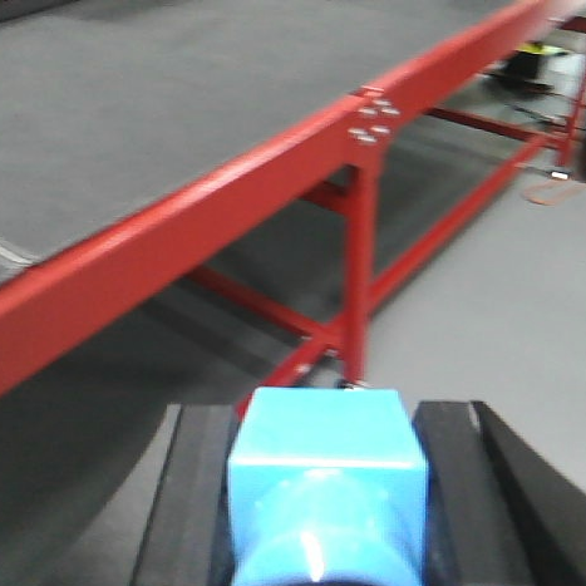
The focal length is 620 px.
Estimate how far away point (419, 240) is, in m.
2.073
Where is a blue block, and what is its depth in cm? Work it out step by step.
Location: (328, 464)
Edges: (228, 494), (425, 496)
Apparent size = sqrt((425 - 228)**2 + (496 - 494)**2) = 197 px
Actual size ~ 3.1 cm
Depth = focal length * actual size / apparent size = 620 * 3.1 / 197 = 9.8 cm
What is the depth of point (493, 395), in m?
1.555
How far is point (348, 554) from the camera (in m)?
0.083
